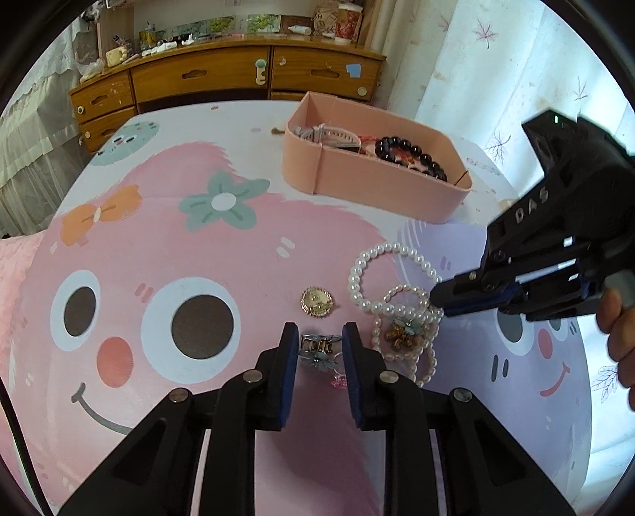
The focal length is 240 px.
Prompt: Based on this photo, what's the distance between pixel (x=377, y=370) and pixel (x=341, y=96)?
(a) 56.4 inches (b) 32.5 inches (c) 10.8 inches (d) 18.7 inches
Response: b

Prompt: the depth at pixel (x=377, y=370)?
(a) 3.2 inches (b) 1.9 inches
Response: a

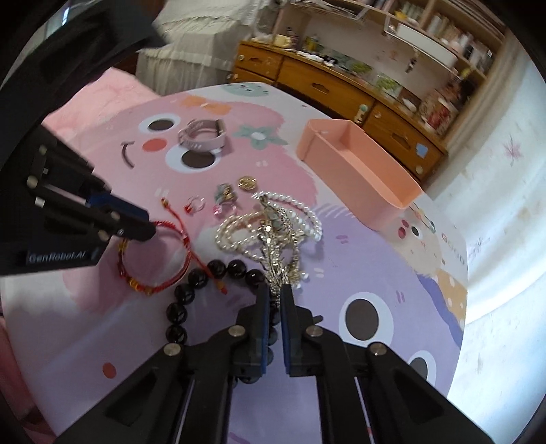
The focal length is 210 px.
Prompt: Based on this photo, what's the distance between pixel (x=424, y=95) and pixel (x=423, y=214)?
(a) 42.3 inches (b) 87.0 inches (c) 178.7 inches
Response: a

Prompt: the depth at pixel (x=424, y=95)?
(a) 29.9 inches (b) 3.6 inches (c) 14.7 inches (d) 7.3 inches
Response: a

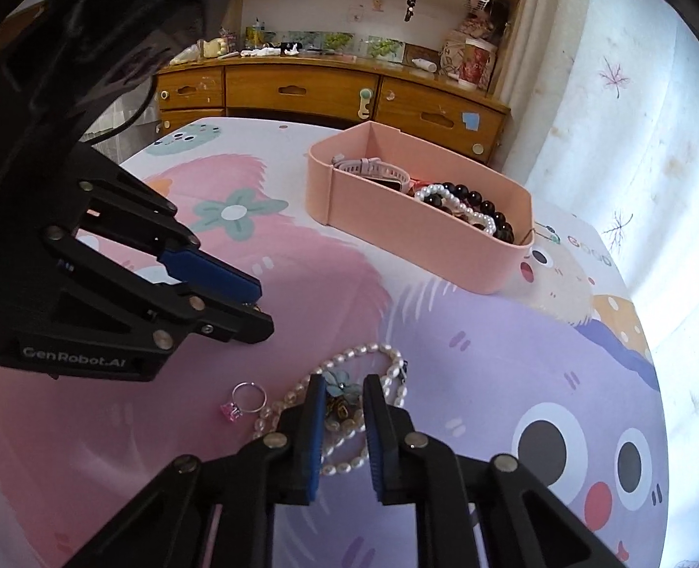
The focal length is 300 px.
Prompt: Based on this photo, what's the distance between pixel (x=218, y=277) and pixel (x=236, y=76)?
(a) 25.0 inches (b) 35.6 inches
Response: b

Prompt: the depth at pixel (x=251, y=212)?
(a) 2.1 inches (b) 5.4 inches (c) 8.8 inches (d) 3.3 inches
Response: c

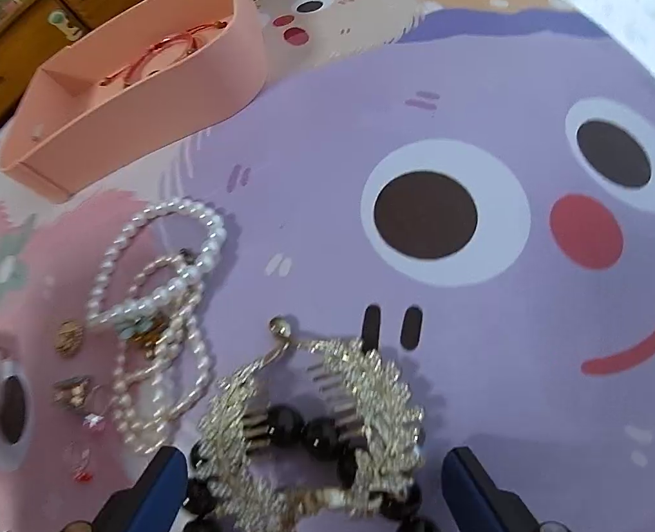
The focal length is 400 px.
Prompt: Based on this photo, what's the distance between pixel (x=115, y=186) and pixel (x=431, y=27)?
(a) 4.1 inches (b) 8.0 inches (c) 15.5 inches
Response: b

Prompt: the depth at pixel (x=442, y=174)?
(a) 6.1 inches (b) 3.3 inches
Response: a

